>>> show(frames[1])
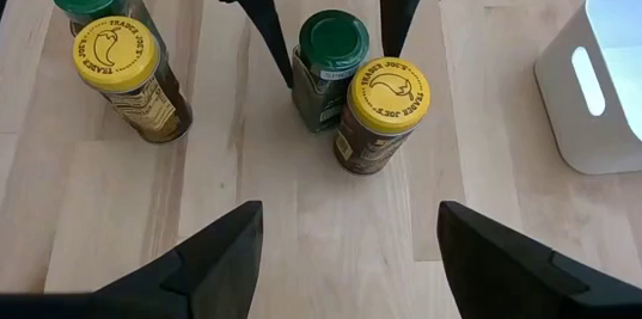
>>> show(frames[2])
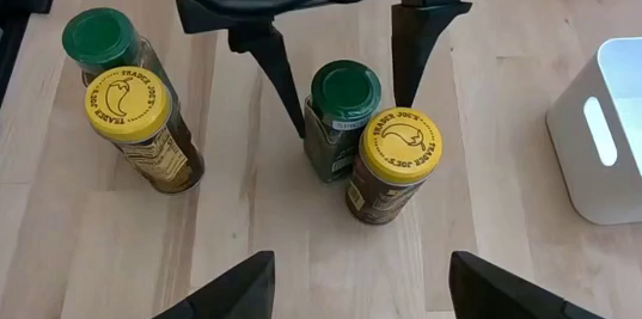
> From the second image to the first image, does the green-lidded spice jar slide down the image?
No.
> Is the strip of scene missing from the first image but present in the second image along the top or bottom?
Top.
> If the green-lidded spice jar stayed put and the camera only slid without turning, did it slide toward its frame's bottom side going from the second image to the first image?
Yes.
